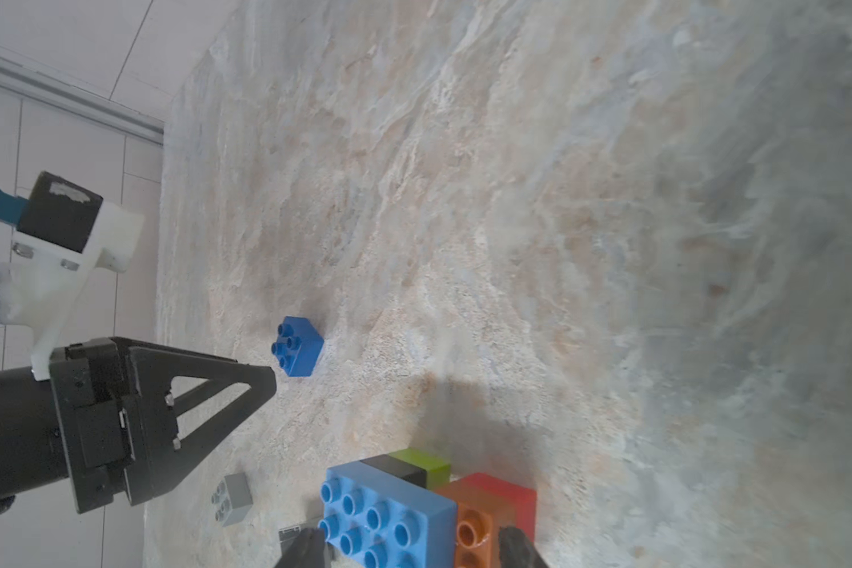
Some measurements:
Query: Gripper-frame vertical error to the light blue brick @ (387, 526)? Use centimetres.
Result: It's 5.2 centimetres down in the gripper's frame.
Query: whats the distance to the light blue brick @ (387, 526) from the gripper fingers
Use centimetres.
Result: About 6.9 centimetres straight-line.
